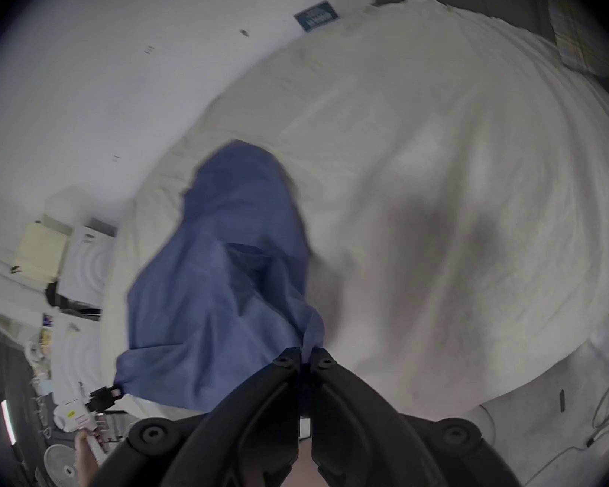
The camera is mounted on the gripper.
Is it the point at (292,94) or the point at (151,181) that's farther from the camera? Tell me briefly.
That would be the point at (151,181).
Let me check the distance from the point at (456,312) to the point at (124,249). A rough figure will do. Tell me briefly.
approx 1.00m
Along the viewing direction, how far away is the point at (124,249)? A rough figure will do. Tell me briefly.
I'd estimate 0.66m.
